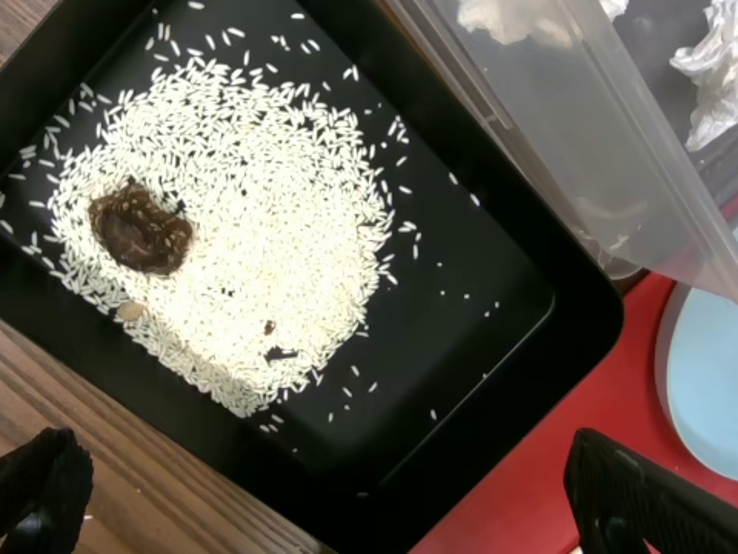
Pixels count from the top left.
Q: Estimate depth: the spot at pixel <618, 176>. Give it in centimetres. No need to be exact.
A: 20
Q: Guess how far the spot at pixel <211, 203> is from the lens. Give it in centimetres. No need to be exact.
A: 23
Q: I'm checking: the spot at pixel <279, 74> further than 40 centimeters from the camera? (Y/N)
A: N.
